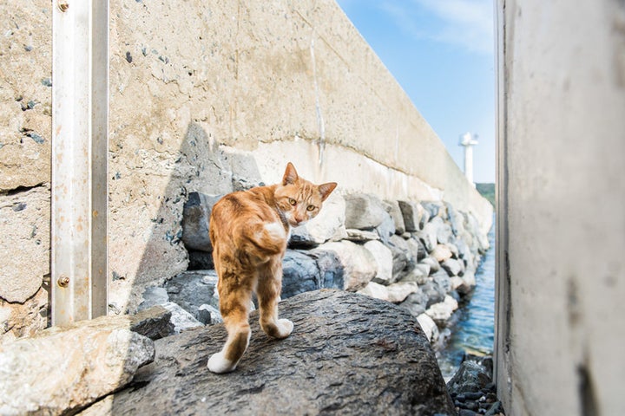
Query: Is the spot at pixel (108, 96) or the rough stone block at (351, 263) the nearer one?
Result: spot at pixel (108, 96)
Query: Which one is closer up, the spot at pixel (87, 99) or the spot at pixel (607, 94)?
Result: spot at pixel (607, 94)
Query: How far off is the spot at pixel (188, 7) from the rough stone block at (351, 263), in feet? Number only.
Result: 5.9
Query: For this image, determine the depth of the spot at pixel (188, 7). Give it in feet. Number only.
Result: 6.9
